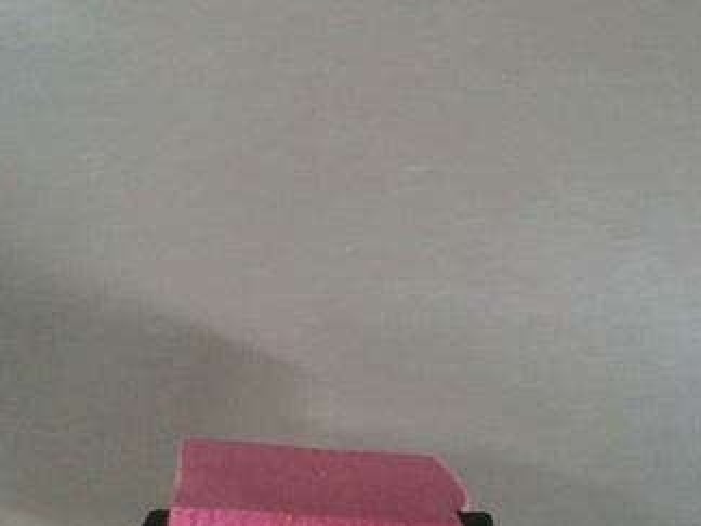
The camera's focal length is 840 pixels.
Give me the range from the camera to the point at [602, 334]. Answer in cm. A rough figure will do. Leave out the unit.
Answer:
27
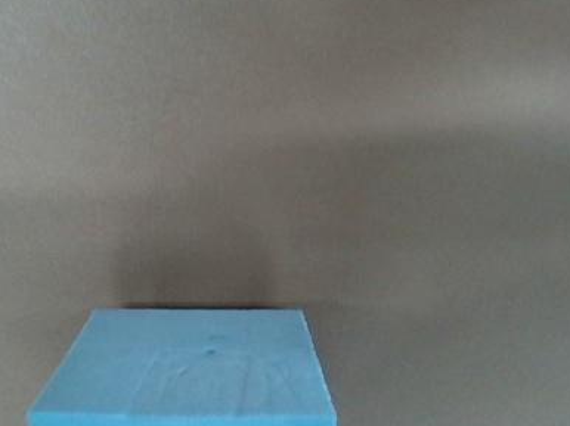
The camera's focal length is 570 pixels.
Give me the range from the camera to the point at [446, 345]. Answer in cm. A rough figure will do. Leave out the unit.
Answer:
19
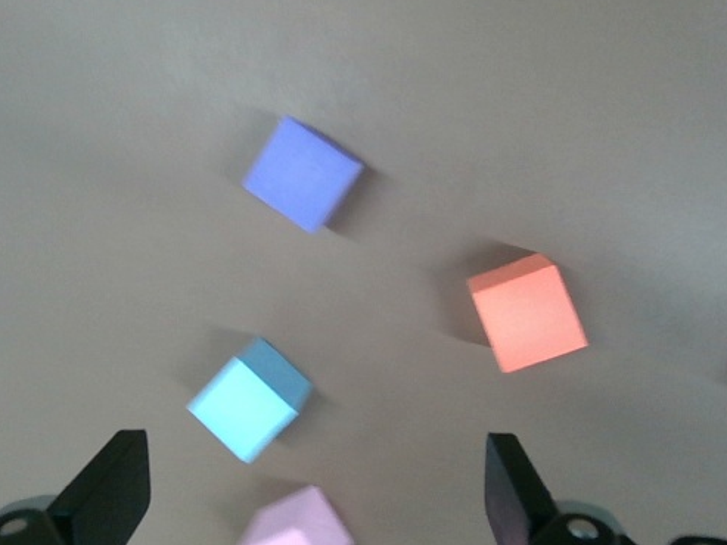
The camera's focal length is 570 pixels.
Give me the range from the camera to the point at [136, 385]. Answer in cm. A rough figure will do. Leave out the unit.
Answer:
51
